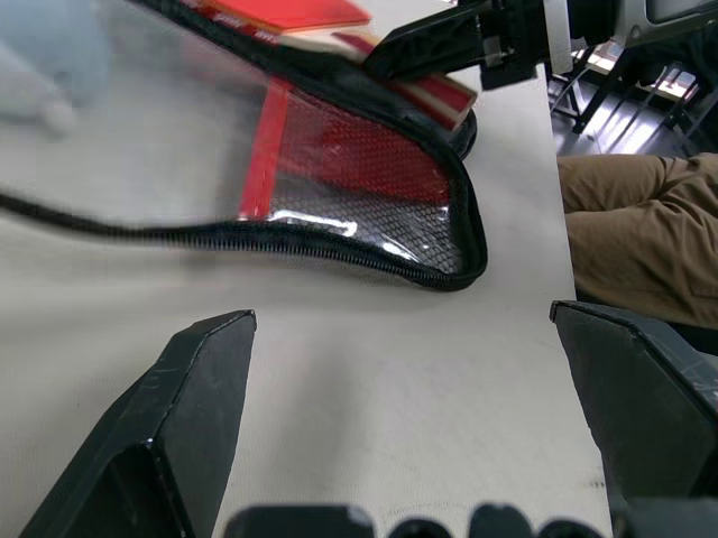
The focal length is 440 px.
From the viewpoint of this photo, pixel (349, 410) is 0.14 m away.
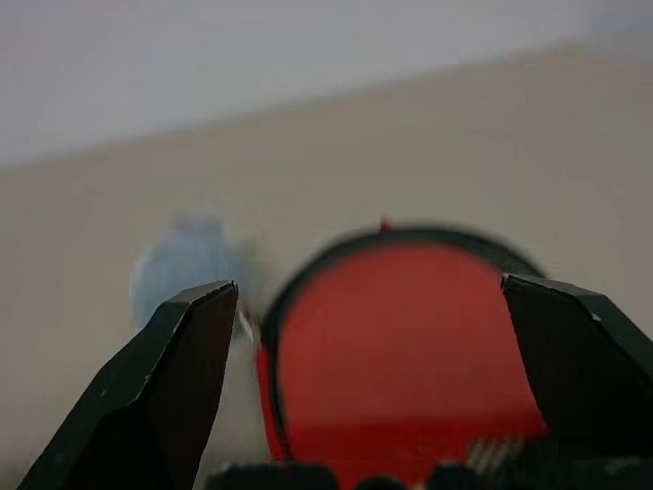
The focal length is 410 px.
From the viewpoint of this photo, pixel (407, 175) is 0.38 m away.
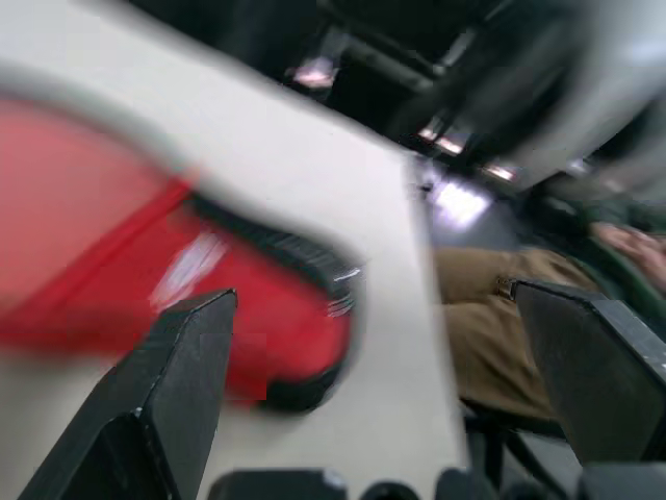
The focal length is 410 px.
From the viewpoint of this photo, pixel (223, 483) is 0.05 m away.
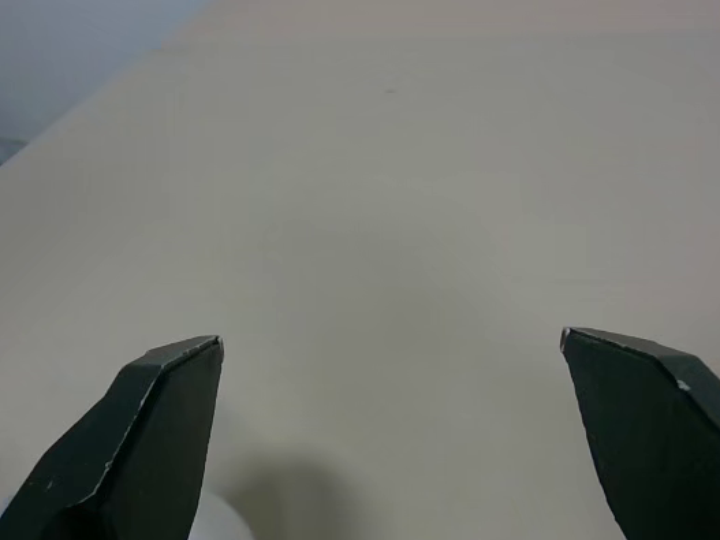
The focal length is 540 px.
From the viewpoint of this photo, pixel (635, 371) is 0.08 m away.
